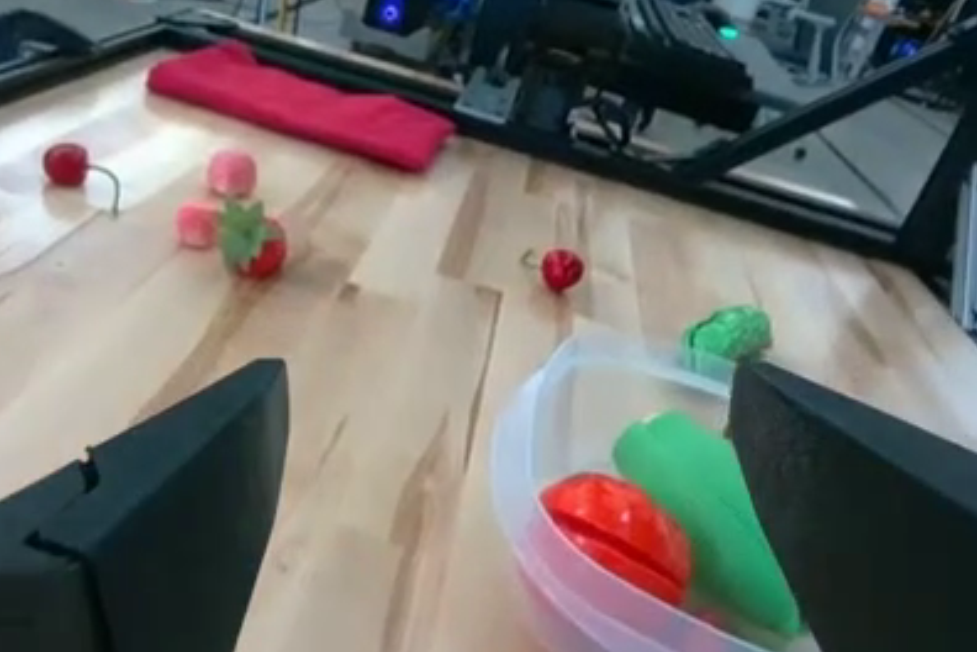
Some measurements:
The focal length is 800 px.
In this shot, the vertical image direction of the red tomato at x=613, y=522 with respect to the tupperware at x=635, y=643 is up.
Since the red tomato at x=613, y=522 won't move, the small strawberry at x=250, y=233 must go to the right in the image to meet it.
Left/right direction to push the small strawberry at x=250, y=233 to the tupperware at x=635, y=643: right.
